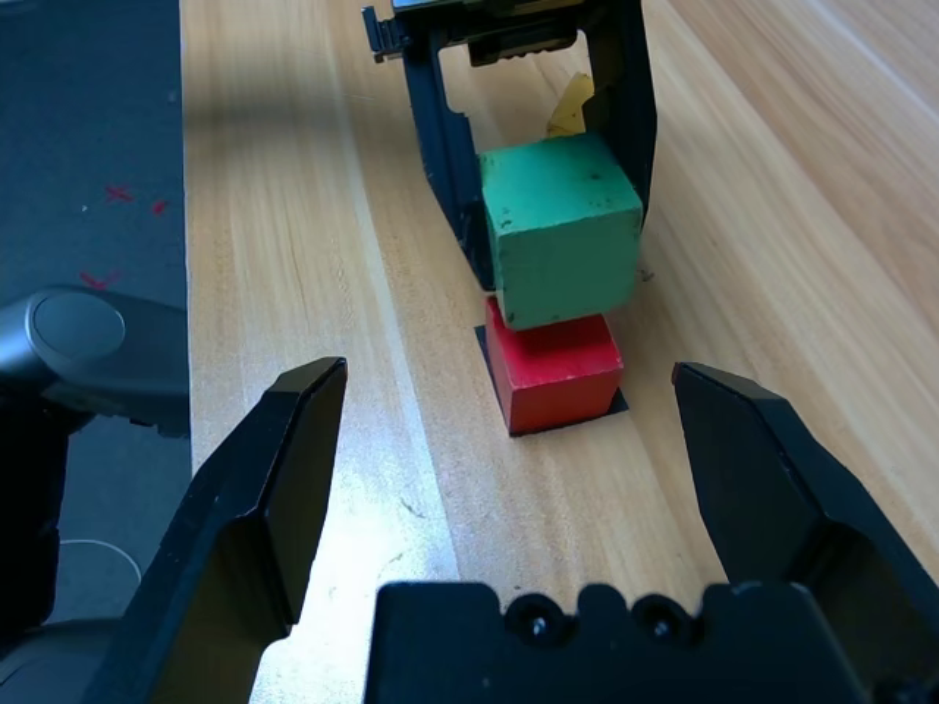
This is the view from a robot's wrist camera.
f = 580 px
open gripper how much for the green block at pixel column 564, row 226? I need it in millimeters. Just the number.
42
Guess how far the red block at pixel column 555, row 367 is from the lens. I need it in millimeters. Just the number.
195
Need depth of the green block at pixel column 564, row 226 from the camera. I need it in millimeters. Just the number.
154
